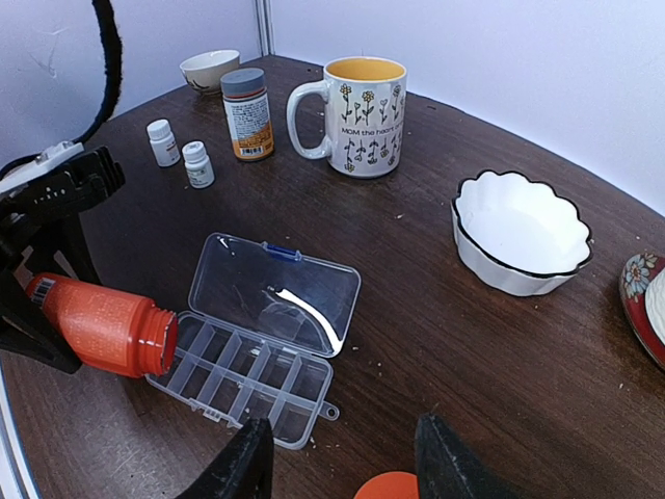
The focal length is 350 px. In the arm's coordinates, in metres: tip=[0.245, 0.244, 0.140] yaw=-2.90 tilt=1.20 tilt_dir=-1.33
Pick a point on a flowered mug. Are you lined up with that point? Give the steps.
Flowered mug: pixel (361, 88)
Spot straight below the gripper: (349, 485)
Gap right in the image ≈ 0.023 m
Gap up in the image ≈ 0.299 m
Image right, in the arm's axes = (cos(yaw), sin(yaw)) = (cos(-2.90), sin(-2.90)) = (-0.971, -0.239)
Image up, in the arm's axes = (-sin(yaw), cos(yaw)) = (0.239, -0.971)
Move = gap right · image right + gap up · image up = 0.023 · (-0.971, -0.239) + 0.299 · (0.239, -0.971) = (0.049, -0.296) m
New position = tip + move = (0.245, 0.244) + (0.049, -0.296) = (0.294, -0.052) m
Length of the move = √(0.049² + (-0.296)²) = 0.300 m
Lined up (within 0.02 m)? 0.300 ≥ 0.02, so no
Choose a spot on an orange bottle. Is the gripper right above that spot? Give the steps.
Orange bottle: pixel (116, 330)
Spot straight below the gripper: (349, 485)
Gap right in the image ≈ -0.129 m
Gap up in the image ≈ 0.062 m
Image right, in the arm's axes = (cos(yaw), sin(yaw)) = (cos(-2.90), sin(-2.90)) = (-0.971, -0.239)
Image up, in the arm's axes = (-sin(yaw), cos(yaw)) = (0.239, -0.971)
Move = gap right · image right + gap up · image up = -0.129 · (-0.971, -0.239) + 0.062 · (0.239, -0.971) = (0.140, -0.029) m
New position = tip + move = (0.245, 0.244) + (0.140, -0.029) = (0.385, 0.215) m
Length of the move = √(0.140² + (-0.029)²) = 0.143 m
Lined up (within 0.02 m)? 0.143 ≥ 0.02, so no
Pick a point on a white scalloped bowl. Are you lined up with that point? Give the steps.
White scalloped bowl: pixel (523, 238)
Spot straight below the gripper: (349, 485)
Gap right in the image ≈ 0.178 m
Gap up in the image ≈ 0.201 m
Image right, in the arm's axes = (cos(yaw), sin(yaw)) = (cos(-2.90), sin(-2.90)) = (-0.971, -0.239)
Image up, in the arm's axes = (-sin(yaw), cos(yaw)) = (0.239, -0.971)
Move = gap right · image right + gap up · image up = 0.178 · (-0.971, -0.239) + 0.201 · (0.239, -0.971) = (-0.125, -0.238) m
New position = tip + move = (0.245, 0.244) + (-0.125, -0.238) = (0.120, 0.006) m
Length of the move = √((-0.125)² + (-0.238)²) = 0.269 m
Lined up (within 0.02 m)? 0.269 ≥ 0.02, so no
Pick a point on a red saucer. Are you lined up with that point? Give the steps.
Red saucer: pixel (642, 267)
Spot straight below the gripper: (349, 485)
Gap right in the image ≈ 0.321 m
Gap up in the image ≈ 0.152 m
Image right, in the arm's axes = (cos(yaw), sin(yaw)) = (cos(-2.90), sin(-2.90)) = (-0.971, -0.239)
Image up, in the arm's axes = (-sin(yaw), cos(yaw)) = (0.239, -0.971)
Move = gap right · image right + gap up · image up = 0.321 · (-0.971, -0.239) + 0.152 · (0.239, -0.971) = (-0.275, -0.224) m
New position = tip + move = (0.245, 0.244) + (-0.275, -0.224) = (-0.030, 0.020) m
Length of the move = √((-0.275)² + (-0.224)²) = 0.355 m
Lined up (within 0.02 m)? 0.355 ≥ 0.02, so no
